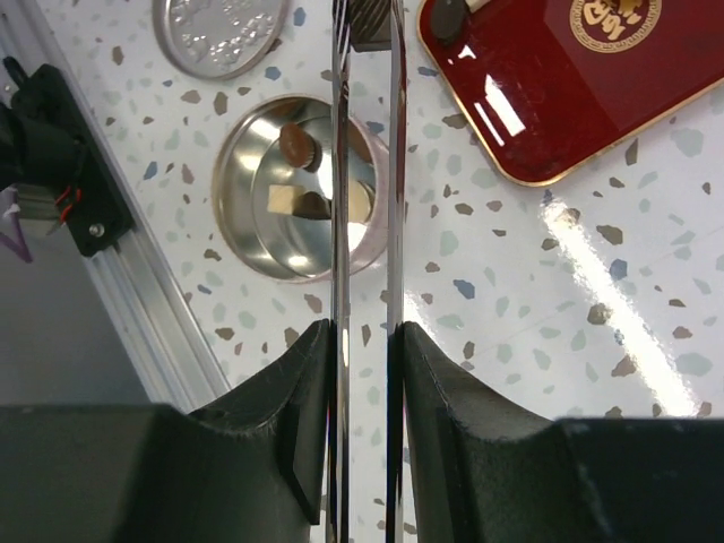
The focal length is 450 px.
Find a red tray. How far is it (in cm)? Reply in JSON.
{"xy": [554, 79], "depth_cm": 31.5}
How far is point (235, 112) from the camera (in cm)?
40.1
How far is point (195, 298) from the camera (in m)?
0.423
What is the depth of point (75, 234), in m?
0.451
